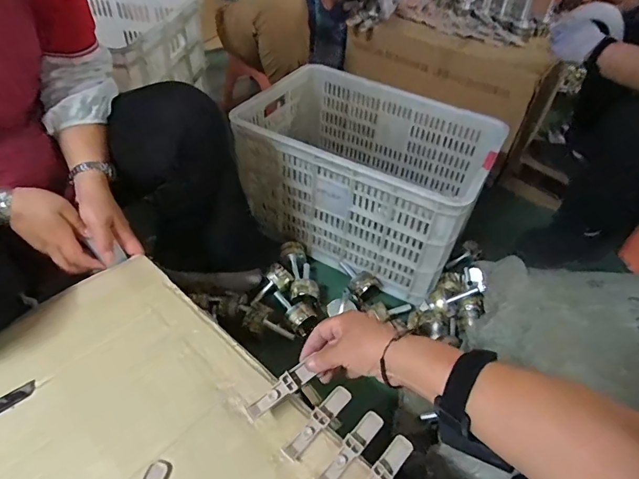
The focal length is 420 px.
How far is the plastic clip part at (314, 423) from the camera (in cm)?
46.3
